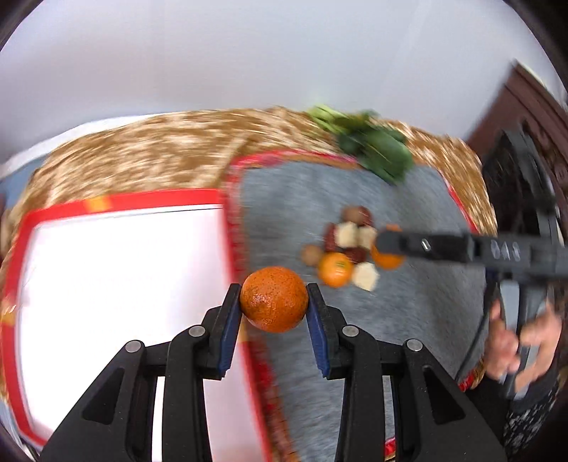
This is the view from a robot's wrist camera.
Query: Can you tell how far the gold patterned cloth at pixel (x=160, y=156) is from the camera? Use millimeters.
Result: 240 millimeters
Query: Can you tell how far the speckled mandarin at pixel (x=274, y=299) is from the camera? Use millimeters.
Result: 104 millimeters
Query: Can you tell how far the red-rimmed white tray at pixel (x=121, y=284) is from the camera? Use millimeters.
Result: 161 millimeters
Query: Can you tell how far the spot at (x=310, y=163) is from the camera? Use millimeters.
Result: 267 millimeters
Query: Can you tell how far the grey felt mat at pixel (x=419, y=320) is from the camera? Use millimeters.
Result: 191 millimeters
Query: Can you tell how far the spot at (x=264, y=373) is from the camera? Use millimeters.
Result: 145 millimeters
